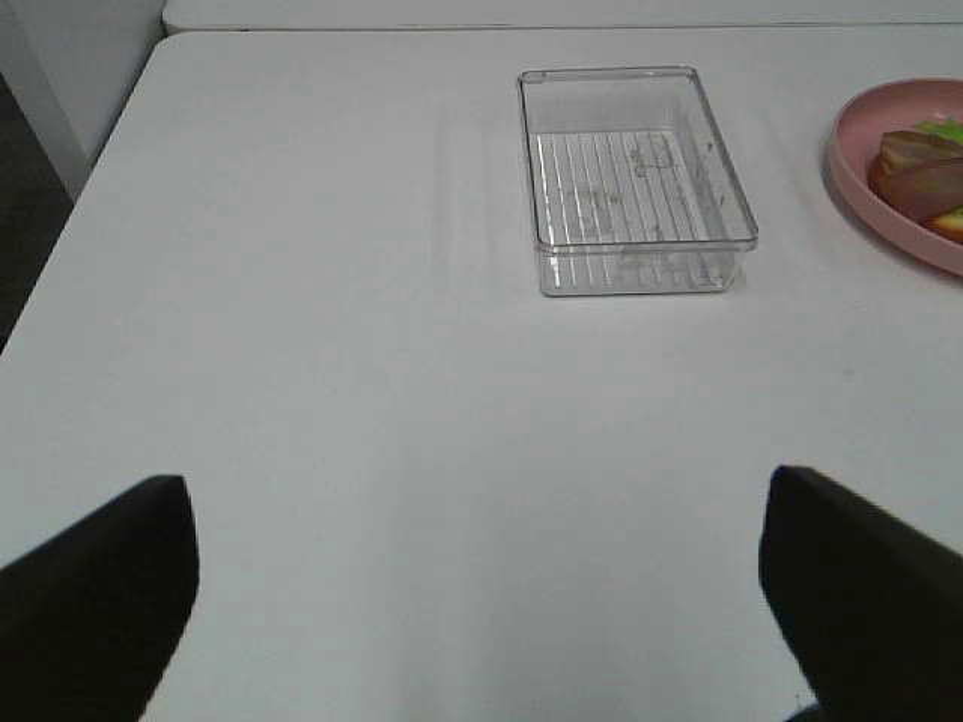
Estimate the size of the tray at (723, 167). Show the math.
Actual span ≈ 14.3 cm
Opposite edges: (532, 185), (736, 177)
Span in pixels = √((736 - 532)² + (185 - 177)²) = 204 px
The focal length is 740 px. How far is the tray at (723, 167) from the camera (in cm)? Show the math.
Depth = focal length · actual span / span in pixels = 740 · 14.3 / 204 = 51.9 cm
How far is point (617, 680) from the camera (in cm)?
32.6
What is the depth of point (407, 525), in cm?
37.3
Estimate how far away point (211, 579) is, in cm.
35.5
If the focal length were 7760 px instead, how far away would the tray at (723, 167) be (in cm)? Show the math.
Depth = focal length · actual span / span in pixels = 7760 · 14.3 / 204 = 544.0 cm
